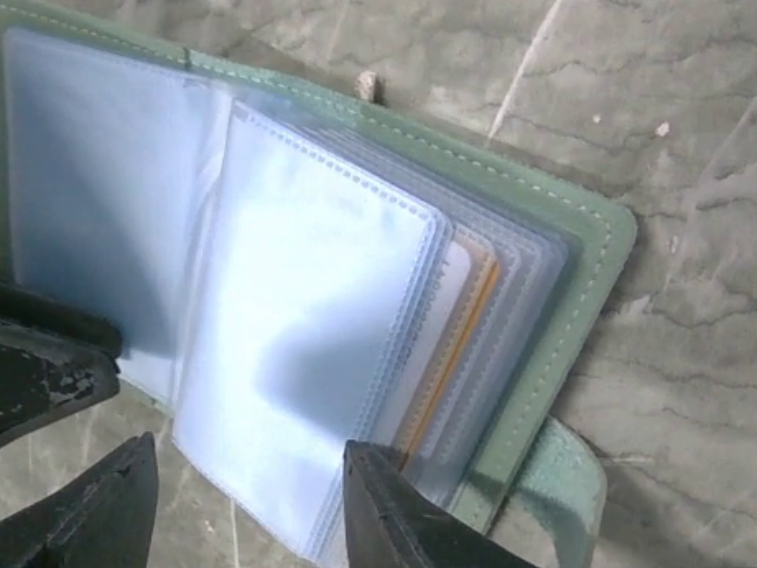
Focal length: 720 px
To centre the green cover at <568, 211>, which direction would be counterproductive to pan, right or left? left
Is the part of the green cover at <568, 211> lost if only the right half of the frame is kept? no
